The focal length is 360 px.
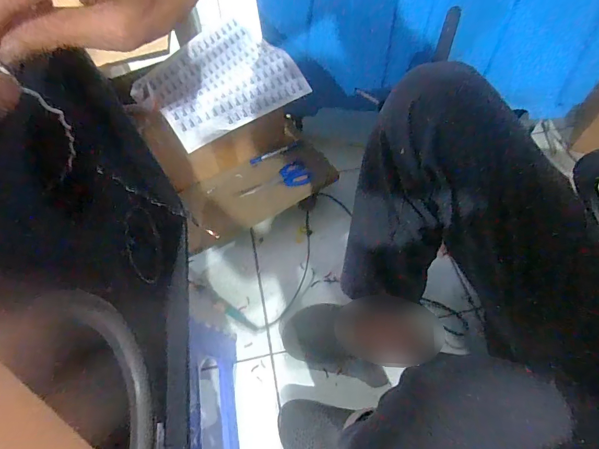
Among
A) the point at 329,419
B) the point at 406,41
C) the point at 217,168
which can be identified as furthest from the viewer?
the point at 217,168

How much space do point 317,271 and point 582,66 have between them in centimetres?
65.5

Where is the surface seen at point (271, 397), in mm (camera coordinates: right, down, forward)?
(-49, 303, 635)

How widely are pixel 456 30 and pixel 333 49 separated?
0.745ft

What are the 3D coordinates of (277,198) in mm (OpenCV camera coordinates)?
(-47, -55, 754)

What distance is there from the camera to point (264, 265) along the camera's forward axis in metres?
0.765

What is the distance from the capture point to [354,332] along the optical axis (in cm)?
68.6

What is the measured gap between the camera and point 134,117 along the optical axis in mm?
646

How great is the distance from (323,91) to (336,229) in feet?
0.993

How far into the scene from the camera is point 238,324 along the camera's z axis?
0.705 m

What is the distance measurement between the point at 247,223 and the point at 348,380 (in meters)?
0.352

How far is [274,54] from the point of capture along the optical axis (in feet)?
2.243

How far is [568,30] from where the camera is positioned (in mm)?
640

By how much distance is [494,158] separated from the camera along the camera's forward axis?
646mm

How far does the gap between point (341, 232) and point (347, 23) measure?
412 mm

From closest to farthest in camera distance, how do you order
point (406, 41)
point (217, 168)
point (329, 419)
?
point (329, 419) → point (406, 41) → point (217, 168)

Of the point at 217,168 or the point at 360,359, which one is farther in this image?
the point at 217,168

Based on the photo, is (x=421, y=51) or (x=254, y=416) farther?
(x=421, y=51)

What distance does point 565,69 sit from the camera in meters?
0.711

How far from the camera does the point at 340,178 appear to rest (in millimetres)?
791

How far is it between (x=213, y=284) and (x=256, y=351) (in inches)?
6.34

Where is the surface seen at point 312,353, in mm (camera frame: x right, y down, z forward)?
(24, 238, 669)

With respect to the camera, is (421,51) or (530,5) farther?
(421,51)
